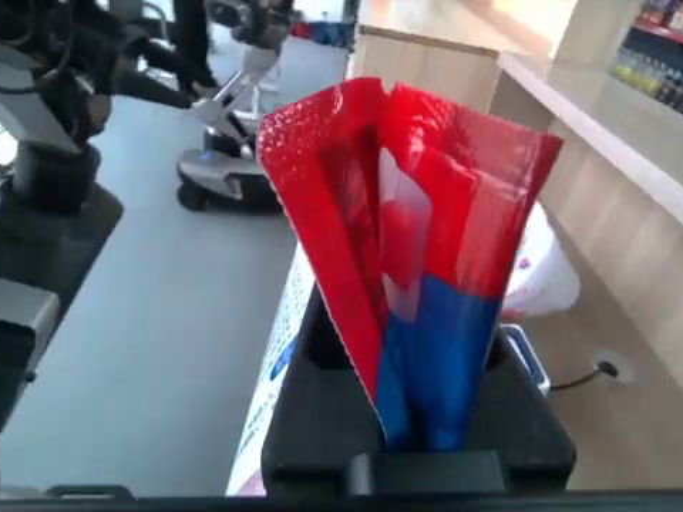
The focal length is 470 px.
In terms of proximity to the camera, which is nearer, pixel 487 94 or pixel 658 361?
pixel 658 361

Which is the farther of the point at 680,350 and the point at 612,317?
the point at 612,317

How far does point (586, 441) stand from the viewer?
1.638 feet

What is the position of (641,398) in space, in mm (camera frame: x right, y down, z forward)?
(376, 180, 576)

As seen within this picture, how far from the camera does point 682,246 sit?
58.8 centimetres

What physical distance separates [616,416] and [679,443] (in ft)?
0.23

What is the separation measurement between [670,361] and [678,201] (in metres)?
0.30

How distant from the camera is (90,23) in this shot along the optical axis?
0.46 m

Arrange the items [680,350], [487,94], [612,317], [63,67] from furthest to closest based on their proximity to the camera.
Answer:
[487,94] → [612,317] → [680,350] → [63,67]

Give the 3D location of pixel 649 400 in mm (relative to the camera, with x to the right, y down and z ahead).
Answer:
(388, 182, 577)

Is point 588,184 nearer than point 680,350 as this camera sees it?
No

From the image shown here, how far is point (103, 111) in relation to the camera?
1.703ft

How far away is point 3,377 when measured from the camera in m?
0.36

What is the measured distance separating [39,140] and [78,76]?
9.0 centimetres

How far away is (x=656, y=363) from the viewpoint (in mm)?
603

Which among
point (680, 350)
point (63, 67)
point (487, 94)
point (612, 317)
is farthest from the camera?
point (487, 94)

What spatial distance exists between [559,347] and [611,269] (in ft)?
0.60

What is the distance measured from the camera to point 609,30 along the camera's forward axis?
2.920ft

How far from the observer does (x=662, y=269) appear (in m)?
0.62

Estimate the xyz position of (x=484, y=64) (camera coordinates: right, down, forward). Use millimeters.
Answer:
(291, -391, 937)

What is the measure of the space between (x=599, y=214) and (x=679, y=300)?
22.3 cm

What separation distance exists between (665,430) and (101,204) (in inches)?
29.43

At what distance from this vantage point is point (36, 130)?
1.615ft
